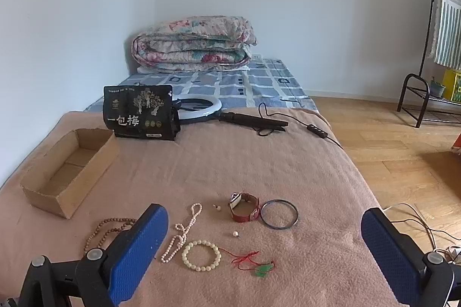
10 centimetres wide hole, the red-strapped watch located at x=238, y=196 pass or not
yes
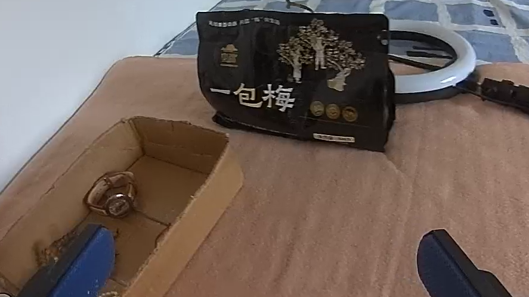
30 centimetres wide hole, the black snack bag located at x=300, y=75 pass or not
yes
